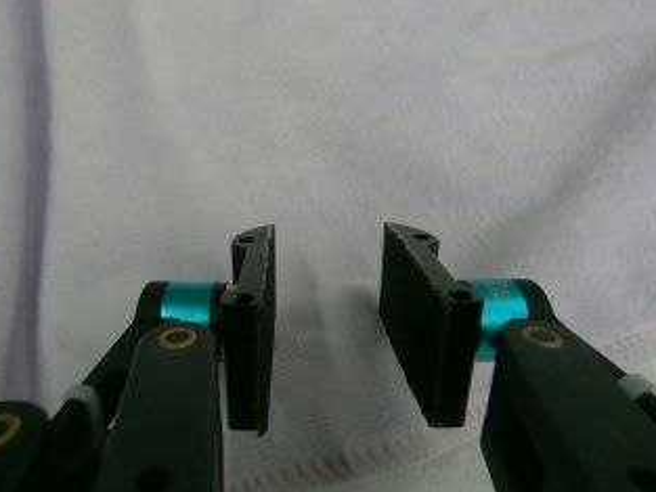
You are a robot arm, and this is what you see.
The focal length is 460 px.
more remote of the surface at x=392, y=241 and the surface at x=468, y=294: the surface at x=392, y=241
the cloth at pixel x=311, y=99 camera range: 7.1 in
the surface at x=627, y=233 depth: 6.5 in
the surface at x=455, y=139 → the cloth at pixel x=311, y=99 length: 2.3 in
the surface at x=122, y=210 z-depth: 6.2 in
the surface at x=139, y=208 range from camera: 6.3 in
